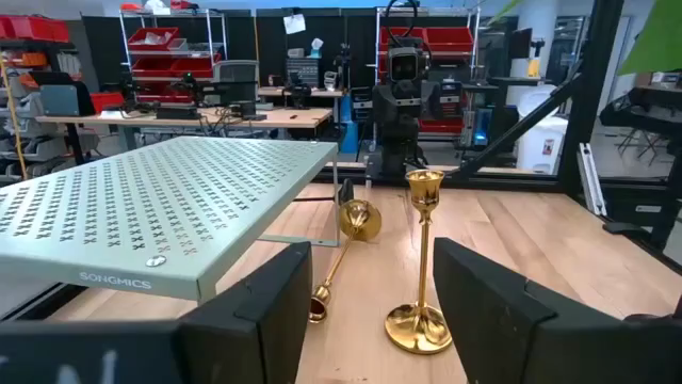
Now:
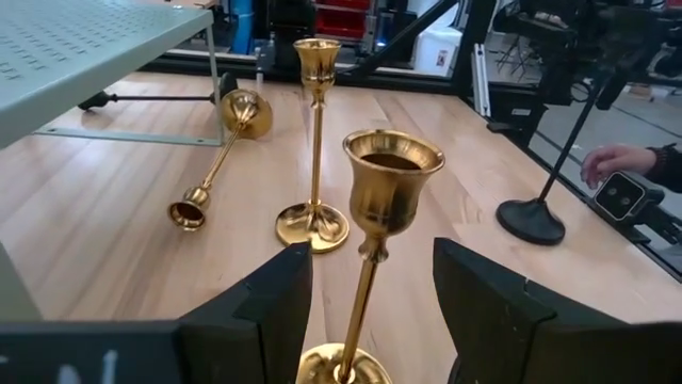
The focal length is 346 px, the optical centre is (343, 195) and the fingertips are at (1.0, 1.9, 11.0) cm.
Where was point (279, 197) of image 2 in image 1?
[388, 297]
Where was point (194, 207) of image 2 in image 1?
[318, 302]
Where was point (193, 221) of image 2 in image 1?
[316, 314]
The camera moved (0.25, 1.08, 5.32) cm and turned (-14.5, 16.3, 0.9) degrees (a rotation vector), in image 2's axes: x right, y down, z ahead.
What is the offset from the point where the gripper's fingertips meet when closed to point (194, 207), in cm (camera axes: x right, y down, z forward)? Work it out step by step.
In image 1: (318, 302)
Lens distortion: small, but the point shifts too little to triangulate reliably
Estimated depth ≈ 29.0 cm
Right of the camera = (x - centre x) * depth / focal length = (194 - 343) * 29.0 / 346 = -12.5 cm
Down from the camera = (y - centre y) * depth / focal length = (207 - 195) * 29.0 / 346 = 1.0 cm
Offset = (right, down, depth) - fingertips = (-12.5, 1.0, 29.0) - (1.0, 1.9, 11.0) = (-13.5, -0.9, 18.0) cm
If I closed now, would that point be between the fingertips? no
